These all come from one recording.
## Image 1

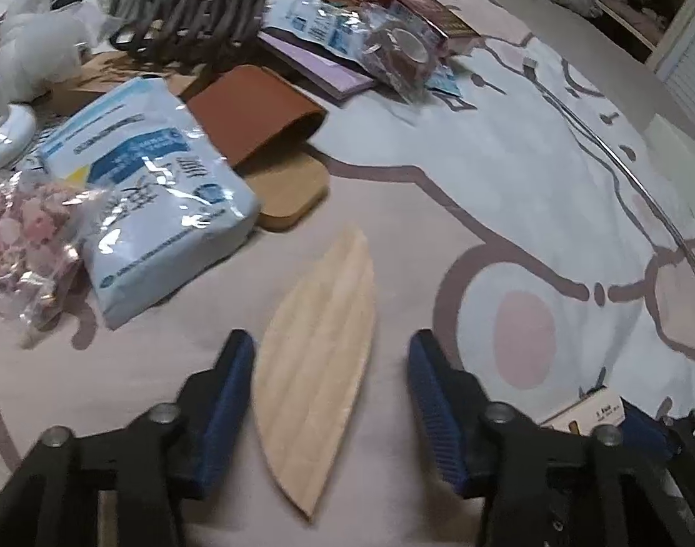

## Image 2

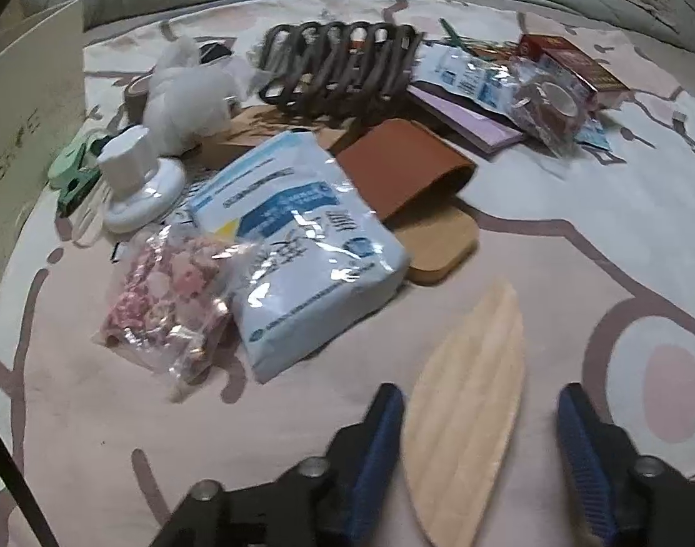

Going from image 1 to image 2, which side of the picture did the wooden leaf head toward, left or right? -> right
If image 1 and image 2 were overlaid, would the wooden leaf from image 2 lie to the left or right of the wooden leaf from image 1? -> right
